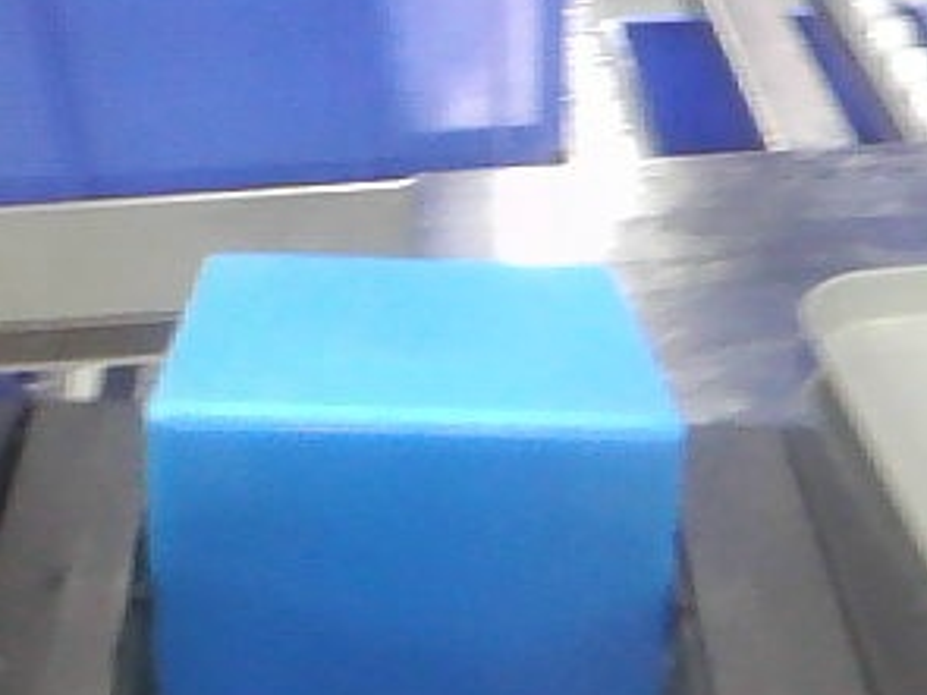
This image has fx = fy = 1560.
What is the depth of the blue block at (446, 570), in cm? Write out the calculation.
Actual size ≈ 3.4 cm
Endpoints: (153, 565), (671, 574)
Size in pixels = sqrt((671 - 153)^2 + (574 - 565)^2) = 518 px
Depth = focal length * actual size / size in pixels = 1560 * 3.4 / 518 = 10.2 cm
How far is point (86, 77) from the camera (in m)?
0.665
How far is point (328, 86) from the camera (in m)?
0.672
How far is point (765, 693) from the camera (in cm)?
8.9
